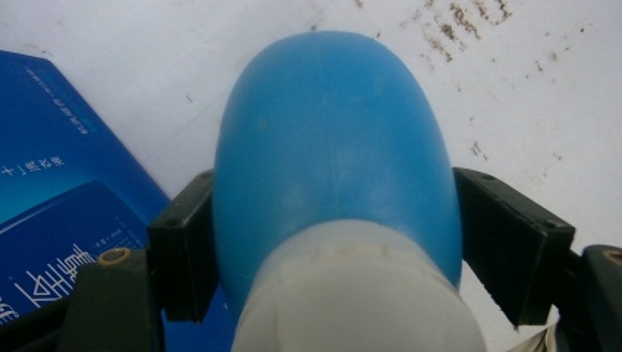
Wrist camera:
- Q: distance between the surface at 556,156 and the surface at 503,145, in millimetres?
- ~39 mm
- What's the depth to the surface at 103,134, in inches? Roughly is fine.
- ~8 in
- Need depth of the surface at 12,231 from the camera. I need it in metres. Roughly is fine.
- ~0.12 m
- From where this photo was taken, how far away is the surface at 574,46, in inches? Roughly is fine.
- ~8 in
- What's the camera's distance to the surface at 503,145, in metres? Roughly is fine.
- ~0.22 m
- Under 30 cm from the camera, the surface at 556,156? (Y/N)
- Y
